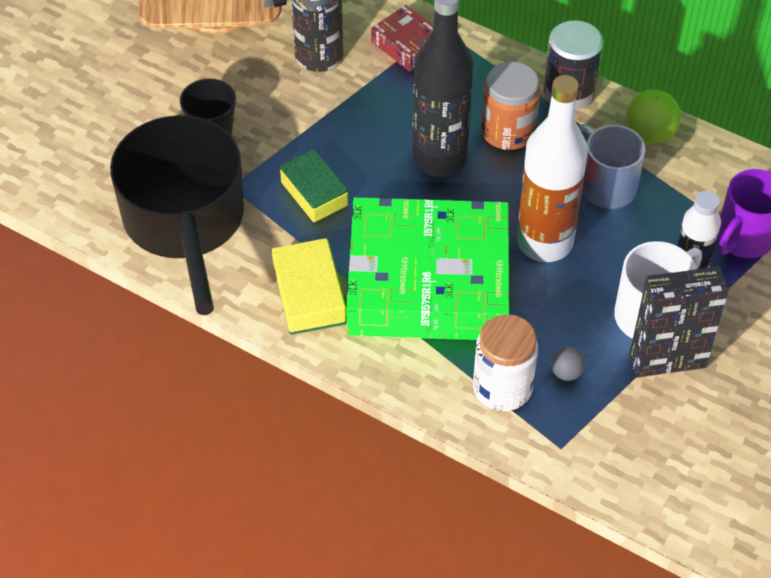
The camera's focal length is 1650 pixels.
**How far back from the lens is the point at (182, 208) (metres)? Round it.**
I'd say 2.2 metres.

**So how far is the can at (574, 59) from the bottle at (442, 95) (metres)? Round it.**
I'd say 0.2 metres.

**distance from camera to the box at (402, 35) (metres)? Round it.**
Its depth is about 2.4 metres.

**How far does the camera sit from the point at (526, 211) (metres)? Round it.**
Maybe 2.1 metres.

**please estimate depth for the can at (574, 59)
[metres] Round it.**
Approximately 2.2 metres.

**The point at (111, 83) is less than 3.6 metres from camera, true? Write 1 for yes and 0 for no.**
1

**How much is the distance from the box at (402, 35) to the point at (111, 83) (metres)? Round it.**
Estimated: 0.4 metres.

